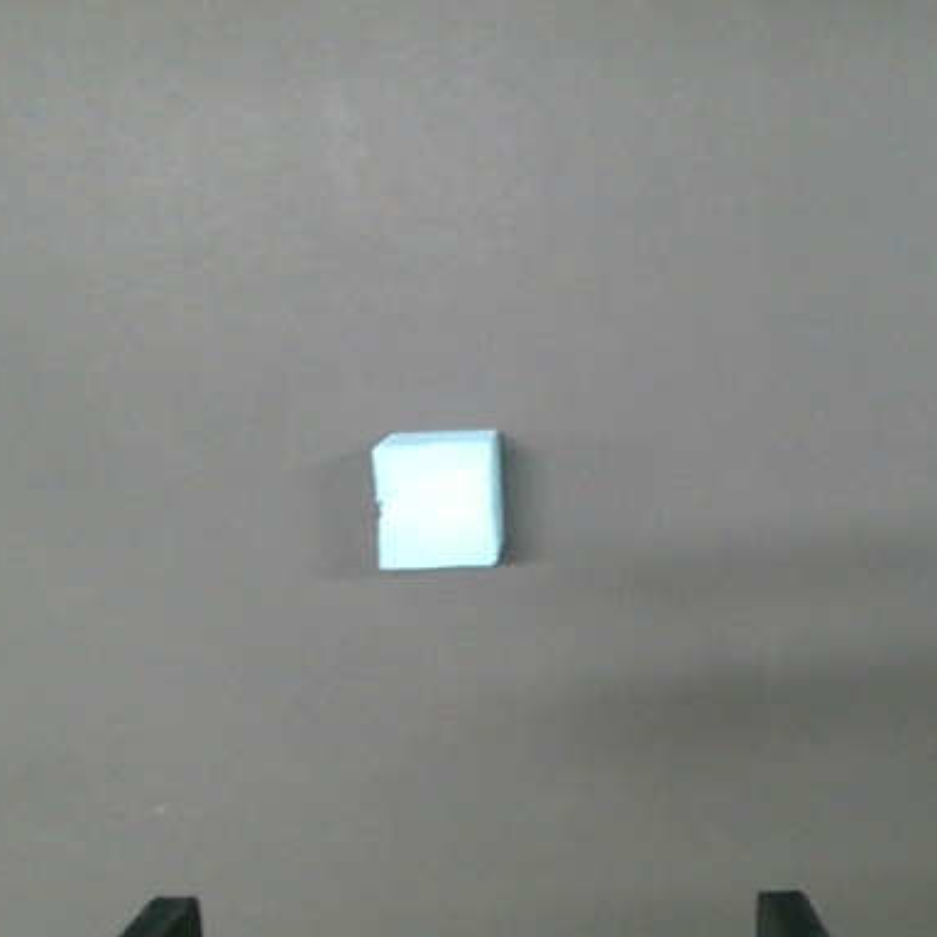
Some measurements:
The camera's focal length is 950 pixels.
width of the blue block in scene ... 6 cm.
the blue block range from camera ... 47 cm.
